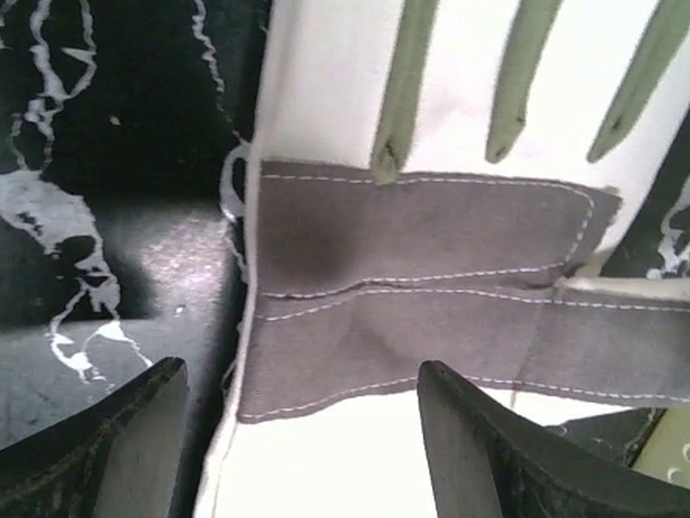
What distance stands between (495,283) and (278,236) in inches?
3.19

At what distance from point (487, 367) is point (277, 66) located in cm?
12.5

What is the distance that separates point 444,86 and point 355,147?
1.07 inches

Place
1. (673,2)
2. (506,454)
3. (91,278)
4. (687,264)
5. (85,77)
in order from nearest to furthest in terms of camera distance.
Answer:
(506,454) → (85,77) → (91,278) → (673,2) → (687,264)

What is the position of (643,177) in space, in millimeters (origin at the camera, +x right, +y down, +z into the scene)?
(96, -26, 204)

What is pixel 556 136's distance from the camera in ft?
0.582

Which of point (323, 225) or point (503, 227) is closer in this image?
point (323, 225)

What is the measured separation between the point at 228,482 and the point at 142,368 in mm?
43

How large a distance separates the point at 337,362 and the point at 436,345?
3.8cm

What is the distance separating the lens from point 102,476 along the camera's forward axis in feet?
0.276

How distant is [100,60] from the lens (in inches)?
4.93

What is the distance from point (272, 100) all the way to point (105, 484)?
0.086 metres

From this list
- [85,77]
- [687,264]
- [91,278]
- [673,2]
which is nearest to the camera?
[85,77]

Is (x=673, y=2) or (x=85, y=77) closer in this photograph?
(x=85, y=77)

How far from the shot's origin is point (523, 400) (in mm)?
215

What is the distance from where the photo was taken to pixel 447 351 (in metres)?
0.200

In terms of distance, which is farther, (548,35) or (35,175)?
(548,35)

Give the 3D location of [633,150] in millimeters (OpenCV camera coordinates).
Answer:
(88, -33, 195)

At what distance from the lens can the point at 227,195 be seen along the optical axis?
0.151 m

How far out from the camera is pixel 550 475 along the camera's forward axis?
78 mm

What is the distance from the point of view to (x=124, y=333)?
0.512ft

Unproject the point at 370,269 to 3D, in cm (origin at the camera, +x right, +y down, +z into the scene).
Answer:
(0.7, 0.3, 17.0)

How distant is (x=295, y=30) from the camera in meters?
0.130
